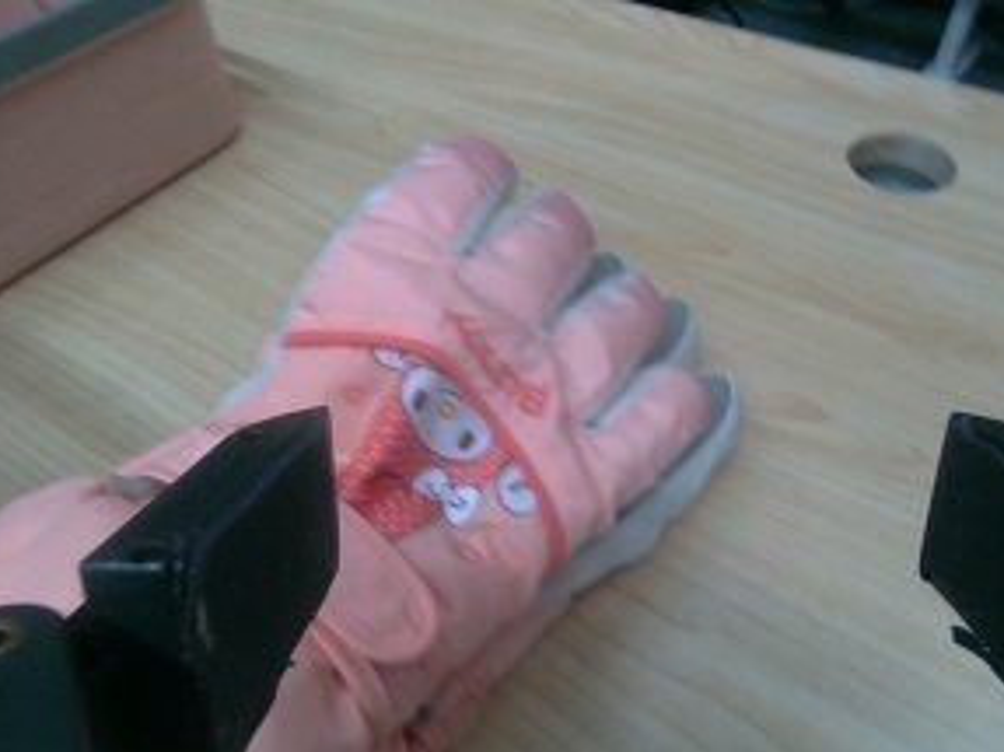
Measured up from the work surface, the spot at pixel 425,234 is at 9 cm.
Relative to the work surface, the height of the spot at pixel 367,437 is 8 cm.
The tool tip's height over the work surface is 12 cm.
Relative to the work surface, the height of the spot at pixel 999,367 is 0 cm.
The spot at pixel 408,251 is 9 cm above the work surface.
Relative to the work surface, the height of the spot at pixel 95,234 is 0 cm.
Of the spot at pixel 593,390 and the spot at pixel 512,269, the spot at pixel 593,390 is lower.
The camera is 21 cm above the work surface.
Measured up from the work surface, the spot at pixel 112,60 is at 6 cm.
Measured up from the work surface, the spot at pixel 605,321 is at 6 cm.
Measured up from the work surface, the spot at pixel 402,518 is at 7 cm.
